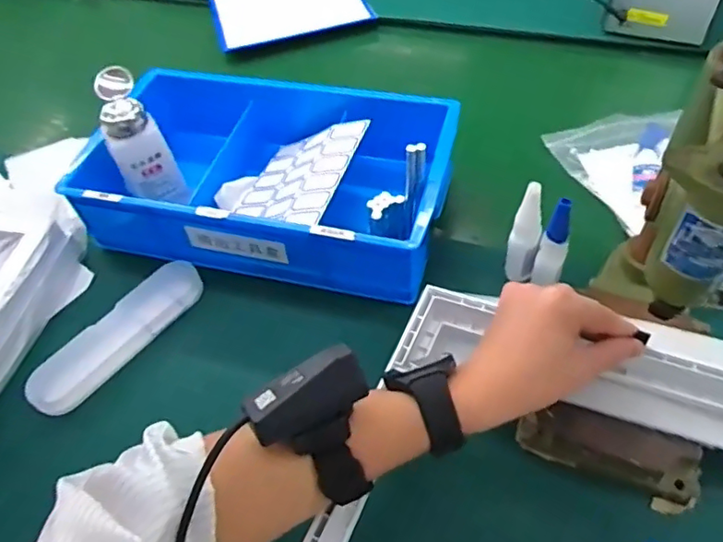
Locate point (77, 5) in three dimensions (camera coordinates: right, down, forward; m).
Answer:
(-0.506, -0.473, 1.034)

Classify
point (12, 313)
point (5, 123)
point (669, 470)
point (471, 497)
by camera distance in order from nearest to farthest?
point (669, 470) → point (471, 497) → point (12, 313) → point (5, 123)

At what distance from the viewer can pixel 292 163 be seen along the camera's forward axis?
24.20 inches

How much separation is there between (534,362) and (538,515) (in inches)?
6.02

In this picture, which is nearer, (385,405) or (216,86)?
(385,405)

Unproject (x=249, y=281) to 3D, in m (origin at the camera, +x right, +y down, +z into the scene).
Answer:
(-0.118, 0.011, 0.611)

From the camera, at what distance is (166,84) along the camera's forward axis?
63.4 centimetres

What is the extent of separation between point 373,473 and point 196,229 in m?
0.302

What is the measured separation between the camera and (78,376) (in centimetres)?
50.9

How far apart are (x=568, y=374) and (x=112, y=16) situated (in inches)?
41.41

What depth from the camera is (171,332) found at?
559 millimetres

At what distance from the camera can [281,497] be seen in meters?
0.348

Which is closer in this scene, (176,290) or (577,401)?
(577,401)

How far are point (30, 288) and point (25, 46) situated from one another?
0.706 meters

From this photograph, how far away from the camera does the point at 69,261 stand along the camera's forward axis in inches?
22.88

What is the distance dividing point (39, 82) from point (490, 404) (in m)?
1.032

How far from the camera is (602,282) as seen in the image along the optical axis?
50.0cm

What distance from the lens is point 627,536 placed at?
16.84 inches

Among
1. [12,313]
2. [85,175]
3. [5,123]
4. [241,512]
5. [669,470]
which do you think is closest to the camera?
[241,512]

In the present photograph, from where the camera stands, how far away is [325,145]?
589mm

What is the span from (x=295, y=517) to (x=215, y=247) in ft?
0.938

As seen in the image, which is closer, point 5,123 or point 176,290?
point 176,290

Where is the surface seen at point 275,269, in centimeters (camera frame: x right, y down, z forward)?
(-8.4, -0.1, 56.9)
